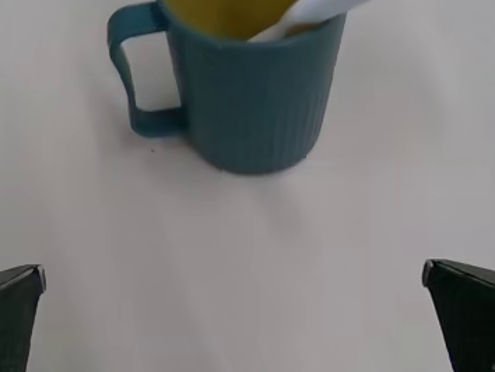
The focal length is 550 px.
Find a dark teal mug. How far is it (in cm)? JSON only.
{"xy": [255, 97], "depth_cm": 22.8}
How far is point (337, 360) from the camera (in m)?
0.235
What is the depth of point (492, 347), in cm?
8.0
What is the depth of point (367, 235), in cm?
26.1
